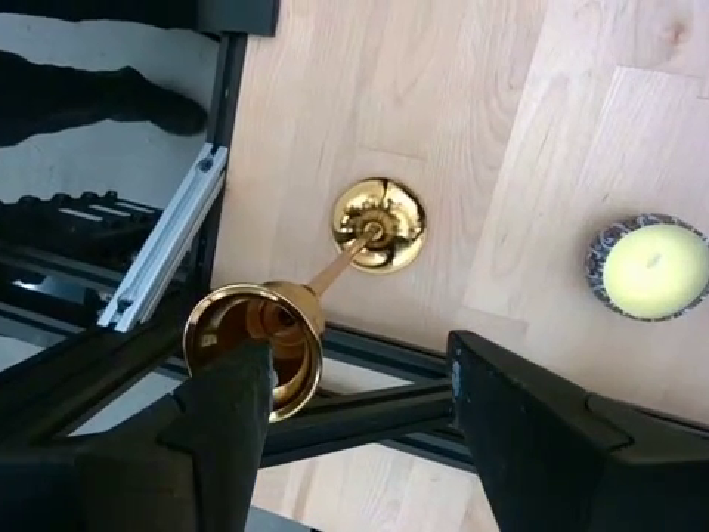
> How far apart are the jaw tips and the candle at (x=653, y=257)? [mm]
I estimate 243mm.
